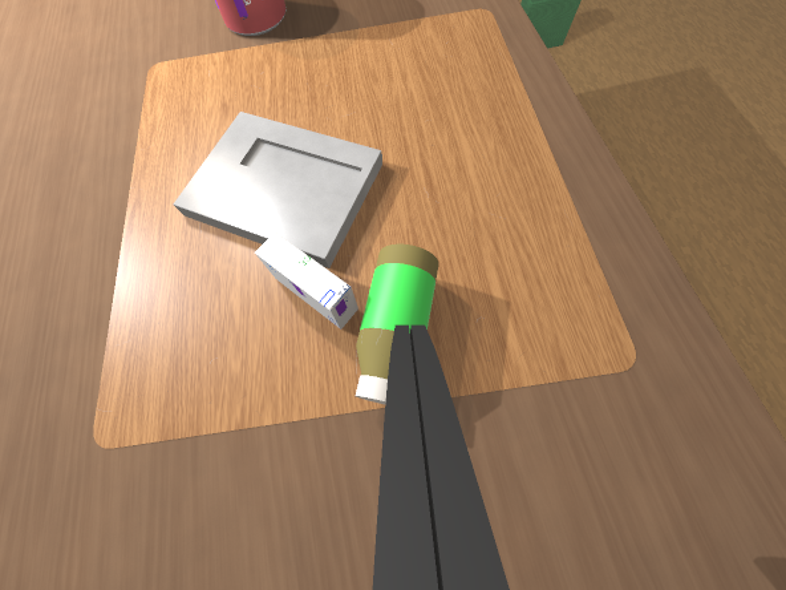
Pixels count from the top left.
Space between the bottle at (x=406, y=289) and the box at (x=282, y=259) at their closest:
0.9 centimetres
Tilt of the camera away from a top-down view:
22 degrees
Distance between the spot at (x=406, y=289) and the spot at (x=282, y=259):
8.8 centimetres
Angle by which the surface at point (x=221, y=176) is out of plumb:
90 degrees
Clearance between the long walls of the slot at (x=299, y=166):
3.2 centimetres
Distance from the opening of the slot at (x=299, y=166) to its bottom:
0.5 centimetres
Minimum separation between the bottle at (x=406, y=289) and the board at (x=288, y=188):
4.0 centimetres
